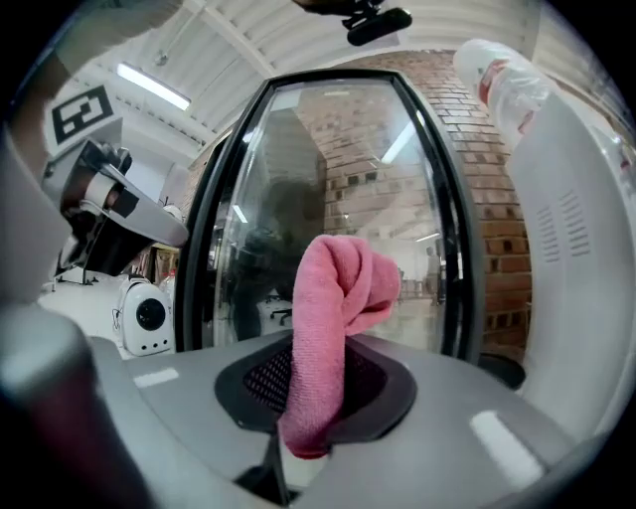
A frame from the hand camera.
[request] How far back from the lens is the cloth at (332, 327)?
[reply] approx. 86 mm
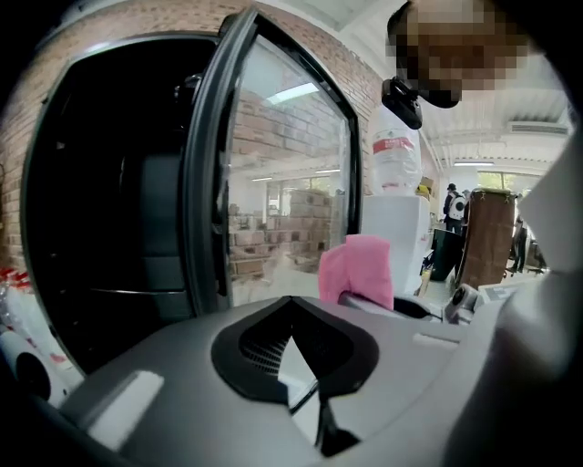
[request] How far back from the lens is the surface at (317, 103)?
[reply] approx. 212 mm
